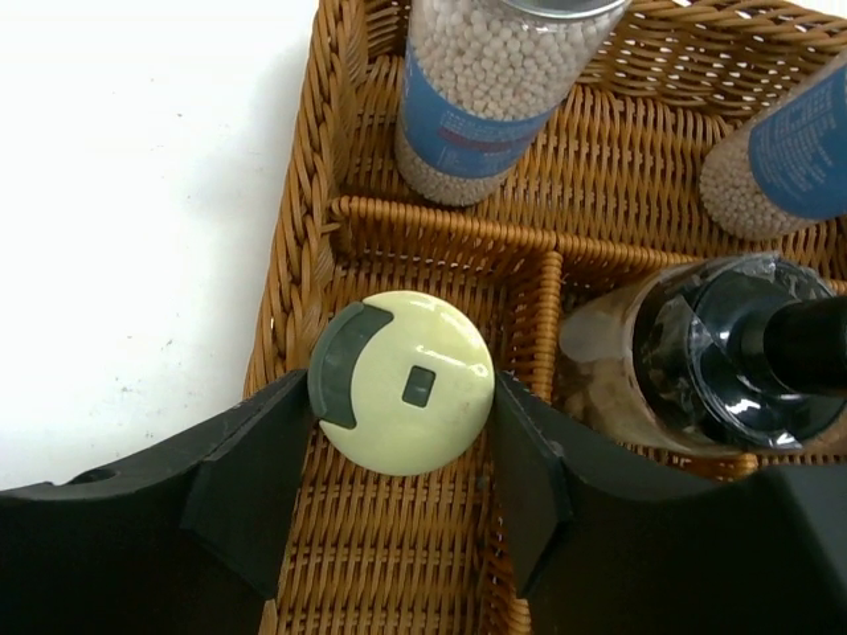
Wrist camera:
will need to grip the cream shaker seen at (408, 364), how wide is it
[1] 4.6 cm
[2] 3.0 cm
[3] 7.2 cm
[1]
If I'm looking through this camera, how far away is the cream shaker seen at (408, 364)?
[1] 18.3 cm
[2] 12.7 cm
[2]
Distance from the wicker tray seen at (315, 172) to the cream shaker seen at (408, 364)?
[1] 21.1 cm
[2] 10.3 cm
[2]
